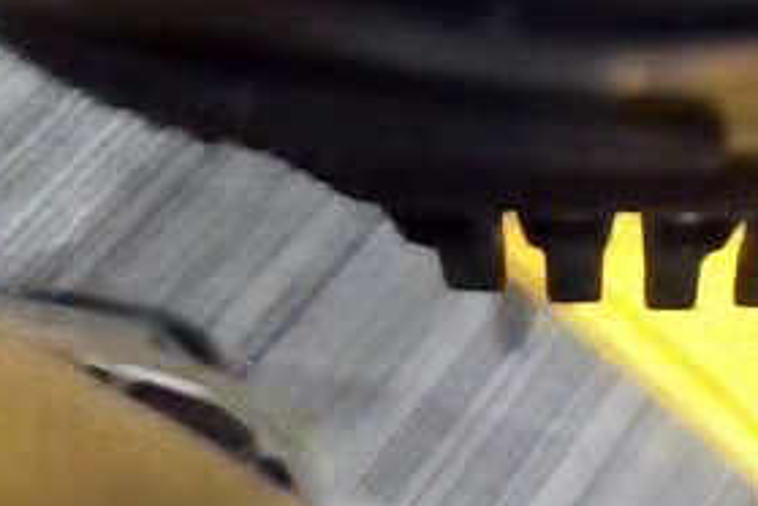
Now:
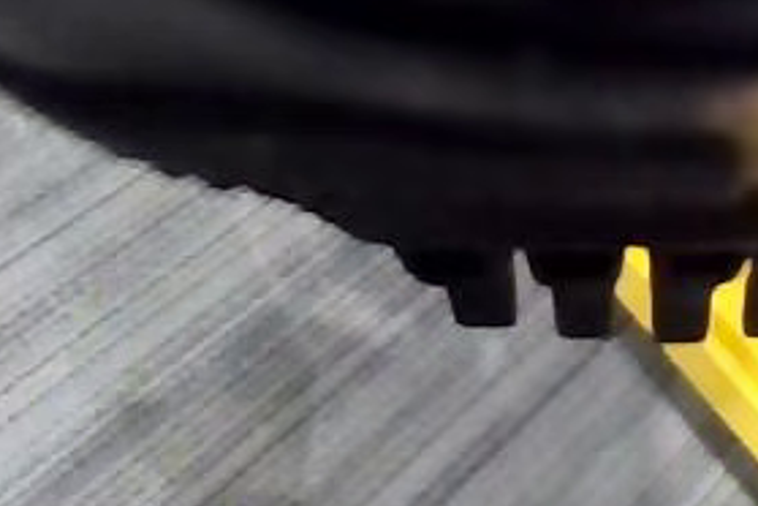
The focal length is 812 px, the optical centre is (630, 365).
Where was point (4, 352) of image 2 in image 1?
out of view
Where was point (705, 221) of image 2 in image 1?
on the gripper
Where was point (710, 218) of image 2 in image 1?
on the gripper
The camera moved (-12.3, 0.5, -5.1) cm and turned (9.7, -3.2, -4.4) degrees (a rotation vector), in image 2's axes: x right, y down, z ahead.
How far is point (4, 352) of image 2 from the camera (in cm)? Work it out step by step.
Match in image 1: out of view, so can't triangulate
Estimated depth ≈ 51.1 cm
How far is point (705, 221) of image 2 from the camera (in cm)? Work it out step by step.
Match in image 1: it moves with the camera, so can't triangulate
Estimated depth ≈ 6.4 cm
